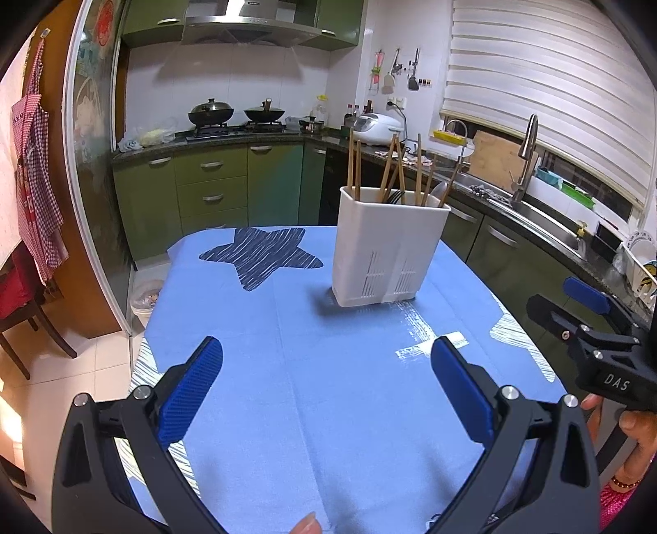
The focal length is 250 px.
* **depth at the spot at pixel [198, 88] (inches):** 53.8
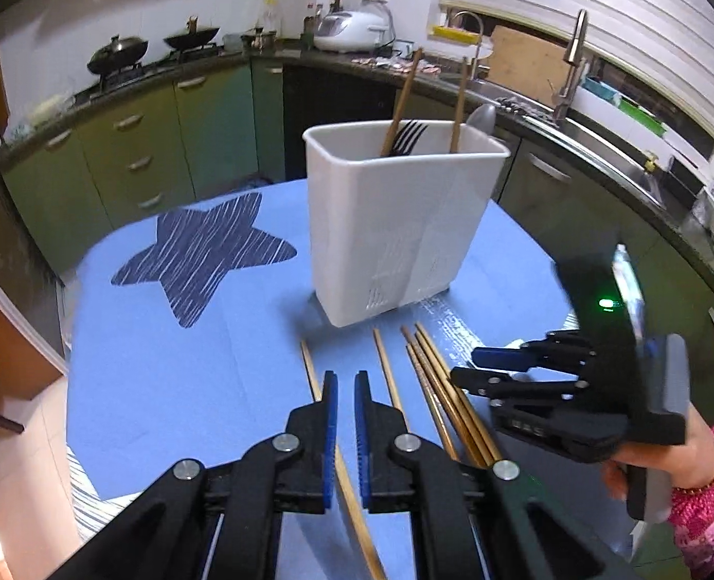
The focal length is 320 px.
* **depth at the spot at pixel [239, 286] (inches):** 11.8
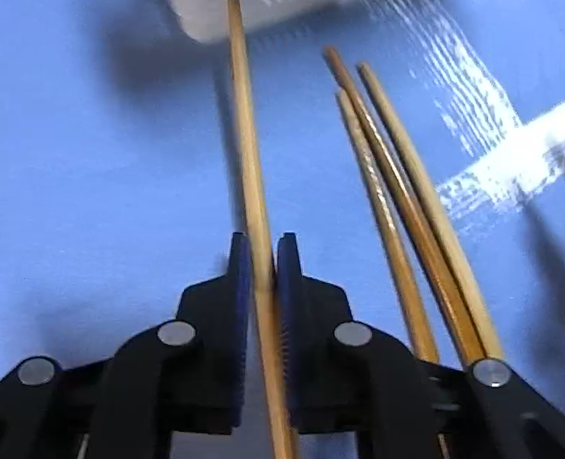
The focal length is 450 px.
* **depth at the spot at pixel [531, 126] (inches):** 7.0
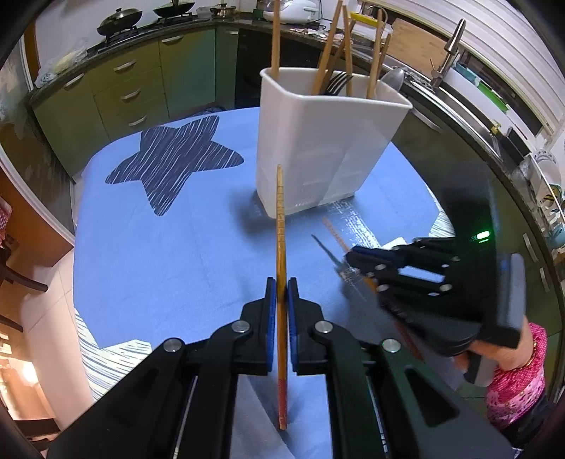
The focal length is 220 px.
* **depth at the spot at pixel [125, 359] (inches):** 6.0
